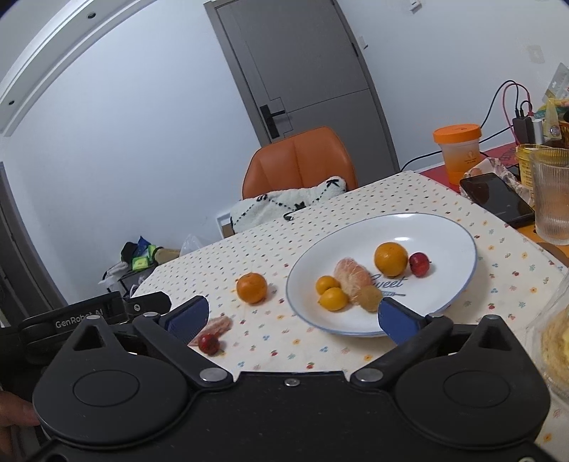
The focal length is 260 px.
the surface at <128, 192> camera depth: 1740 mm.
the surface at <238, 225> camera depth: 1005 mm.
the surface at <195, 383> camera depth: 53 mm.
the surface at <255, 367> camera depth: 239 mm.
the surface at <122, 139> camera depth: 1590 mm.
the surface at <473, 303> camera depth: 200 mm.
